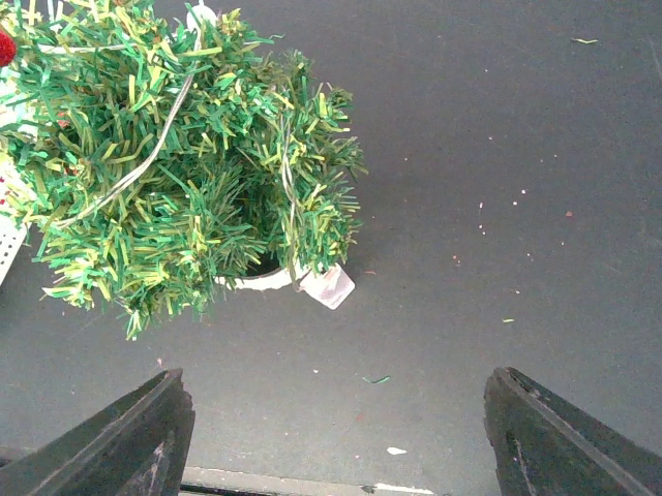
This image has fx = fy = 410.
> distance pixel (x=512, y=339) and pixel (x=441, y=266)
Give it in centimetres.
Roughly 8.7 centimetres.
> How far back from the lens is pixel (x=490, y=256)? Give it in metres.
Roughly 0.369 metres.
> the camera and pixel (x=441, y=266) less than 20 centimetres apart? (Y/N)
N.
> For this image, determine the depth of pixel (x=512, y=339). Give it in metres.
Roughly 0.348 metres.
